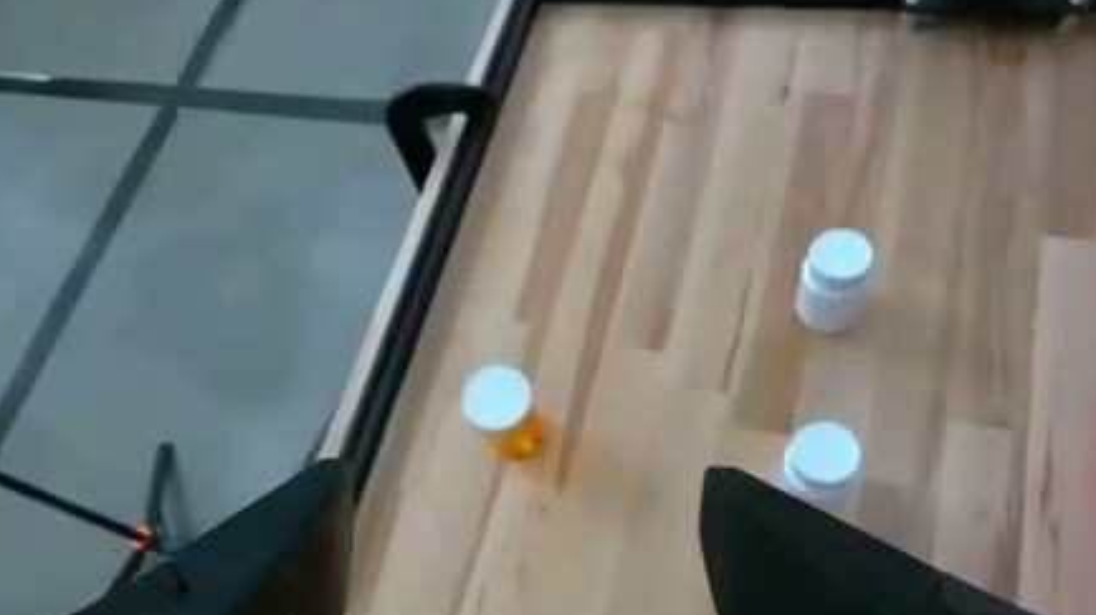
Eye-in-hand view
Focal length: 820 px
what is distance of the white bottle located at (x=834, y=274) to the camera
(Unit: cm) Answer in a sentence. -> Seen from the camera, the white bottle located at (x=834, y=274) lies at a depth of 49.6 centimetres.
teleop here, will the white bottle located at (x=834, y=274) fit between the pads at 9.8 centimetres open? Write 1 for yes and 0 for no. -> 1
